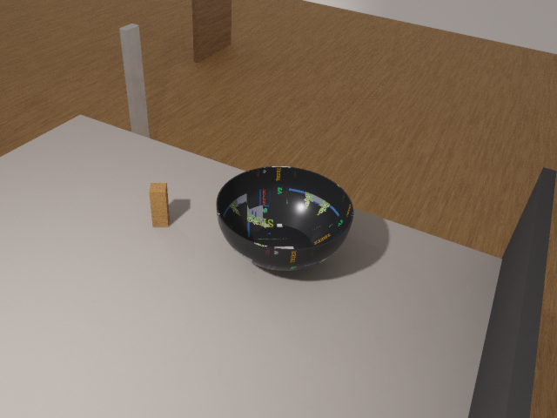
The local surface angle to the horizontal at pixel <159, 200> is 90 degrees.
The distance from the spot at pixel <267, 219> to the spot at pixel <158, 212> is 19.5 centimetres.
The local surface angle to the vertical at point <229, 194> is 11 degrees.
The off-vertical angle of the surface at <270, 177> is 9 degrees.
